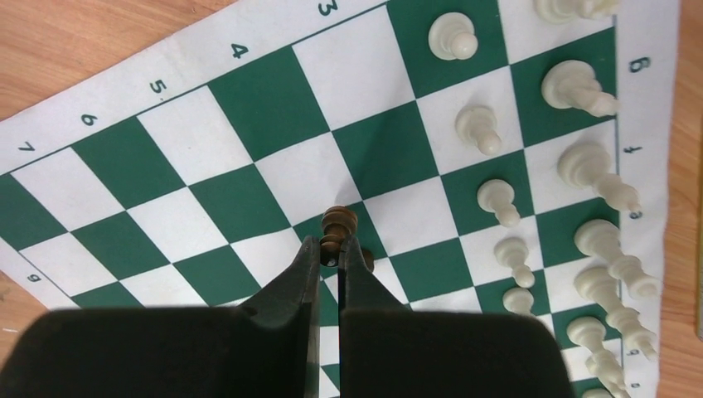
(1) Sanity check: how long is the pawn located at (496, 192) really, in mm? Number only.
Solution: 23
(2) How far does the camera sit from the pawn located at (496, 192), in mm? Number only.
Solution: 160
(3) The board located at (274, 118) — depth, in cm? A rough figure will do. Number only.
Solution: 15
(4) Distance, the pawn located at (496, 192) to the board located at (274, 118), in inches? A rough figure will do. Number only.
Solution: 4
